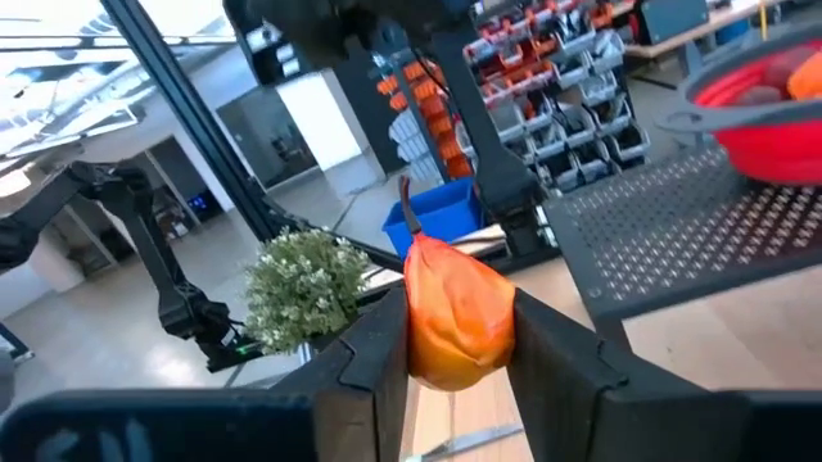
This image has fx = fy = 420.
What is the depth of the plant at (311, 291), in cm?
54.3
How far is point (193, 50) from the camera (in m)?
4.621
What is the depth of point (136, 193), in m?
0.697
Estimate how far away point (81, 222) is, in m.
4.934
